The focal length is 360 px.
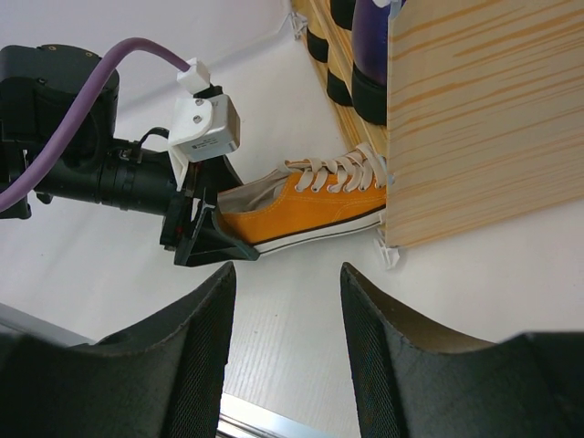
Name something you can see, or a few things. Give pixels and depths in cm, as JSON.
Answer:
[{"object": "sneaker", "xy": [309, 205], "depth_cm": 35.7}]

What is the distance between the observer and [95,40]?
18.58 inches

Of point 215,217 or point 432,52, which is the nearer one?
point 432,52

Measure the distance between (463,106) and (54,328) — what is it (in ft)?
1.672

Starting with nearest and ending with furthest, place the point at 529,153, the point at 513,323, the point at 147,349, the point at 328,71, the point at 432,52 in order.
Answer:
the point at 147,349, the point at 432,52, the point at 529,153, the point at 513,323, the point at 328,71

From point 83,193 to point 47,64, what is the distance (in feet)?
0.327

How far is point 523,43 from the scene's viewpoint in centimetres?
16.4

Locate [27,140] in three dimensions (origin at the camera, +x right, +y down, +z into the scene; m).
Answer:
(-0.179, -0.055, 0.241)

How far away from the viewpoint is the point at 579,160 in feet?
0.916

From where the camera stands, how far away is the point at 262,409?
1.170ft

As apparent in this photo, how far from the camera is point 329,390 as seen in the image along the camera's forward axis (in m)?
0.350

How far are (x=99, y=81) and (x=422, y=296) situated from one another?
0.336 m

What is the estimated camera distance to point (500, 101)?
0.197 meters

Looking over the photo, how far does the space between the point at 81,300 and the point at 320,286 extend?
310 millimetres

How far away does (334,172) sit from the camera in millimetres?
358

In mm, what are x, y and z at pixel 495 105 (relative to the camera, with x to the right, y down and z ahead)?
(116, -64, 198)

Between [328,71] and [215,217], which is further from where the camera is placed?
[328,71]

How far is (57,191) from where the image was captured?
0.280 meters
